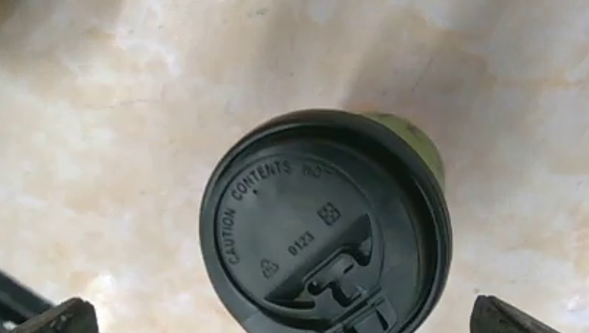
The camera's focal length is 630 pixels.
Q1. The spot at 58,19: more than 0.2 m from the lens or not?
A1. Yes

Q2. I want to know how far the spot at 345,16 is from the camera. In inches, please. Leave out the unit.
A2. 12.1

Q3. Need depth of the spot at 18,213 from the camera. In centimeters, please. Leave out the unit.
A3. 40.5

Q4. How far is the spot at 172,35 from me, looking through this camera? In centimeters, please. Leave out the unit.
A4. 34.0

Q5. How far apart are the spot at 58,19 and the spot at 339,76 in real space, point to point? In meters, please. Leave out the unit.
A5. 0.166

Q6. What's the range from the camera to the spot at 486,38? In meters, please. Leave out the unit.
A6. 0.288

